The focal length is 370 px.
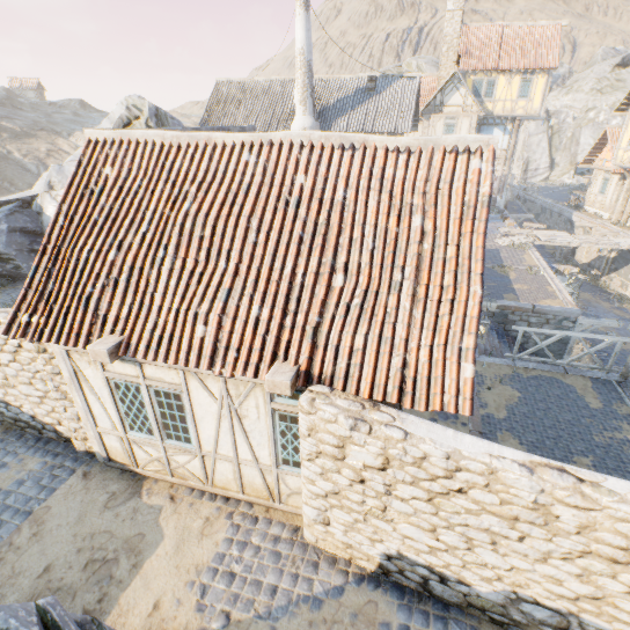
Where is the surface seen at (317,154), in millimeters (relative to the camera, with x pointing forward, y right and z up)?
(6458, 66, 2726)

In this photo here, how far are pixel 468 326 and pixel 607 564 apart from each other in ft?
9.90

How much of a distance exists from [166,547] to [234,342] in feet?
12.2

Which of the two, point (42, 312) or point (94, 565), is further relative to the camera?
point (42, 312)

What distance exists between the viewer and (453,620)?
16.5ft

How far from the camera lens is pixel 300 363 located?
5331mm

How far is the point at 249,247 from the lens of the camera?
6154 millimetres

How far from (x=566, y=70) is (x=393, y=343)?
76.1 metres

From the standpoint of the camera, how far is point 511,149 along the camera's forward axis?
1176 inches

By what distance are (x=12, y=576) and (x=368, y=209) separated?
8.01m

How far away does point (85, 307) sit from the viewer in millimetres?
6445

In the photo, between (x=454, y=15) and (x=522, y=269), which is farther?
(x=454, y=15)

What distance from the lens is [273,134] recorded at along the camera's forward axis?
22.2 ft

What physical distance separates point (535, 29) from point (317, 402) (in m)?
35.7

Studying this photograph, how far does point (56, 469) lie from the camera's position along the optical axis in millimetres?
7677

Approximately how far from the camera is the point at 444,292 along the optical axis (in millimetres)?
5234

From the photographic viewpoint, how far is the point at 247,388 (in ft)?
18.4

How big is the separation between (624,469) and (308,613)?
22.7 ft

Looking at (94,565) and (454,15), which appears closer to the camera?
(94,565)

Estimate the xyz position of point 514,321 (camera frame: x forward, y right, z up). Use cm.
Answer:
(1478, 820, -28)

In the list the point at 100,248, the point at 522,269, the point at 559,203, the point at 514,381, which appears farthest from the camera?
the point at 559,203

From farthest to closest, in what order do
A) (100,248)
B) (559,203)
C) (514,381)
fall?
1. (559,203)
2. (514,381)
3. (100,248)

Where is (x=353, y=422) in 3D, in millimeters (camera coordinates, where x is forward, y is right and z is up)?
(4546, 491, -1342)
